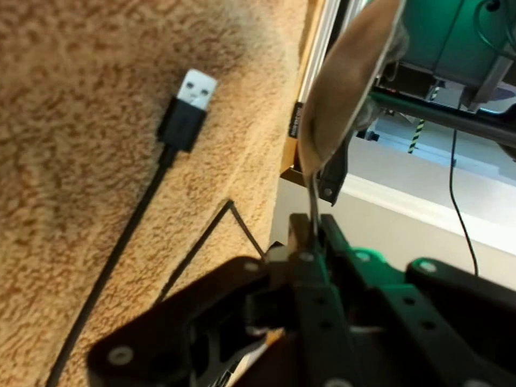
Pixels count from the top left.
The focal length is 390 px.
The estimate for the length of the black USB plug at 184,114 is four centimetres.
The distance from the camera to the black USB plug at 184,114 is fifteen centimetres.
